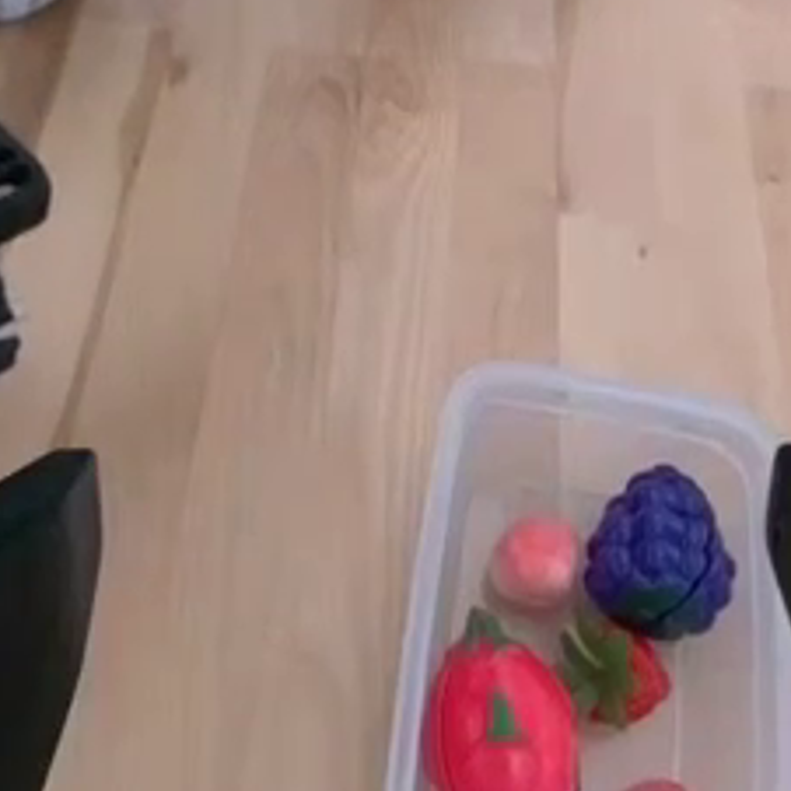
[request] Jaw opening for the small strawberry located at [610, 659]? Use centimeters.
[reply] Approximately 3.5 cm.
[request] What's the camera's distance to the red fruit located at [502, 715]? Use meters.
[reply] About 0.338 m from the camera.
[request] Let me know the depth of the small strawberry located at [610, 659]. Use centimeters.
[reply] About 36.6 cm.
